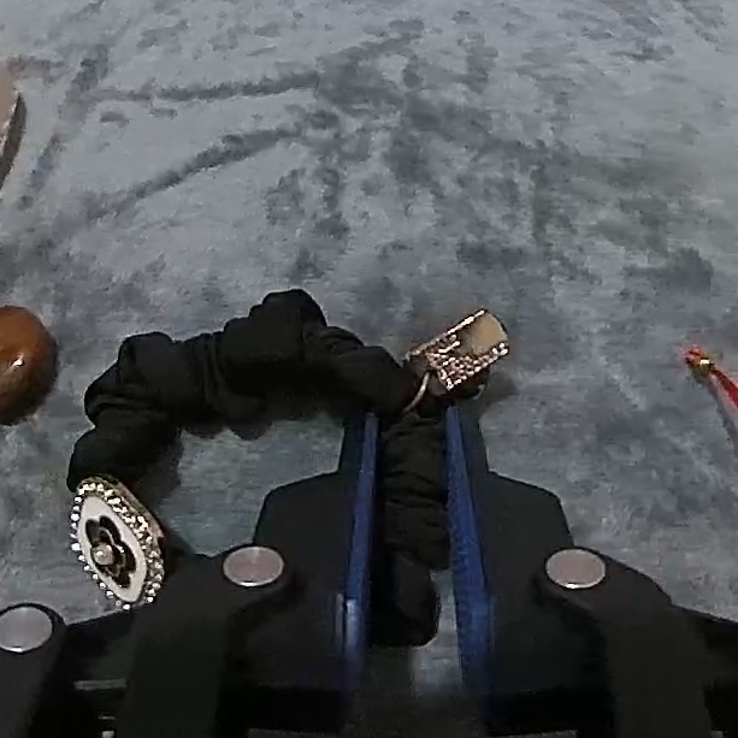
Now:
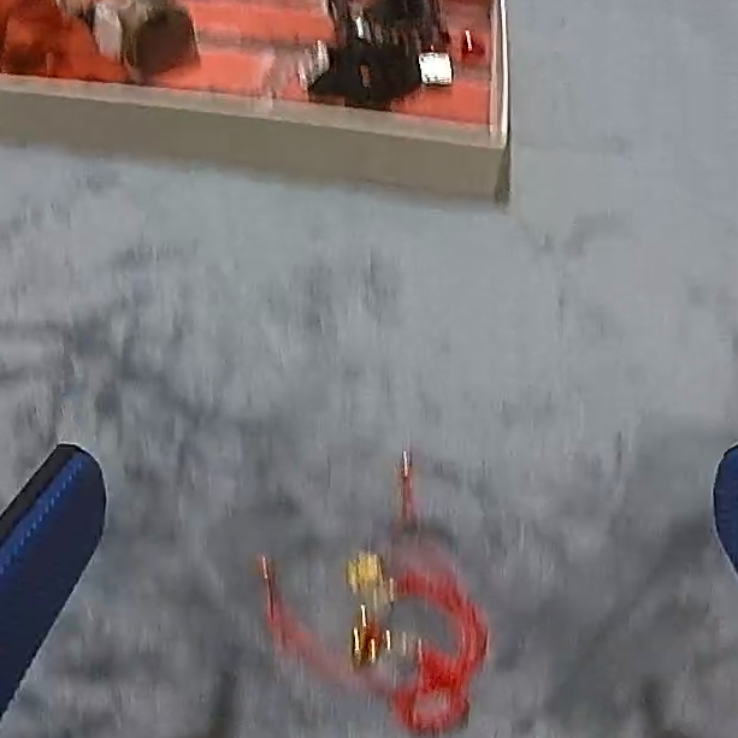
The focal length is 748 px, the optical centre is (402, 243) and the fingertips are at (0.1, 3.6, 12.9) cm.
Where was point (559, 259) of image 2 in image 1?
out of view
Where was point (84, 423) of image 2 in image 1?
[381, 194]
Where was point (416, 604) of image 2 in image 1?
out of view
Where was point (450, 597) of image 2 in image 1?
out of view
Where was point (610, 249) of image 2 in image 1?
out of view
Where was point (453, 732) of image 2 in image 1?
out of view
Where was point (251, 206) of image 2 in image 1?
out of view
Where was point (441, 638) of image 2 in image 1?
out of view
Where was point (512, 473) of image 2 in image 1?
out of view
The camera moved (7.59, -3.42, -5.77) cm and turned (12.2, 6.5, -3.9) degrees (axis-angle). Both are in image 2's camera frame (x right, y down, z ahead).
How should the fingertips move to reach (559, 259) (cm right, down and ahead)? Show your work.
Same point in image 1: out of view, so can't triangulate
Depth by eye ≈ 30.2 cm
Right of the camera = (x − centre x) × depth ÷ focal length = (559 − 402) × 30.2 ÷ 748 = 6.3 cm
Down from the camera = (y − centre y) × depth ÷ focal length = (259 − 243) × 30.2 ÷ 748 = 0.6 cm
Offset = (right, down, depth) − fingertips = (6.3, 0.6, 30.2) − (0.1, 3.6, 12.9) = (6.2, -3.0, 17.3) cm
Between the fingers? no
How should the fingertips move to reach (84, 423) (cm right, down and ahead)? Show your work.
Same point in image 1: (381, 194)
Lens distortion: too large to triangulate
Depth by eye ≈ 21.3 cm
Right of the camera ≈ -9.9 cm
Down from the camera ≈ 5.6 cm
Offset = (right, down, depth) − fingertips = (-9.9, 5.6, 21.3) − (0.1, 3.6, 12.9) = (-10.0, 2.0, 8.4) cm
Between the fingers? no
